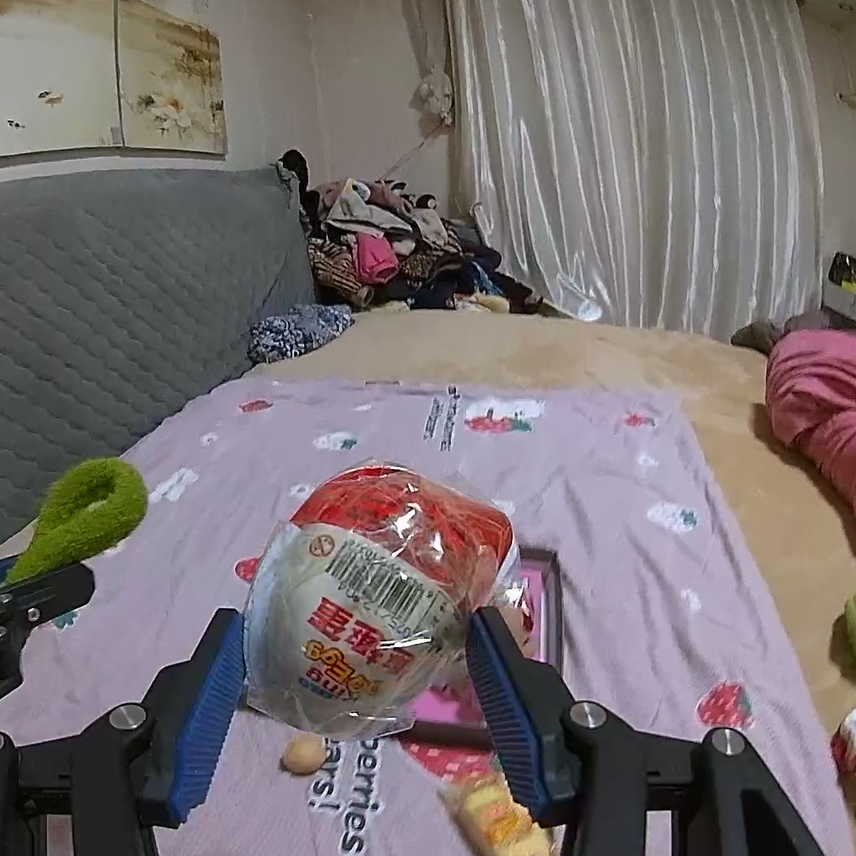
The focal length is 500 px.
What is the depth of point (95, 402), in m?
0.86
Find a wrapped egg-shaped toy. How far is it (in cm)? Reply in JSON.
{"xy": [377, 621], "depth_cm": 9.7}
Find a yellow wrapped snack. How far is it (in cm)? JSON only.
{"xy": [503, 824], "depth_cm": 27.2}
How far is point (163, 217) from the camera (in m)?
1.03
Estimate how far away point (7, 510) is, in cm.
66.8
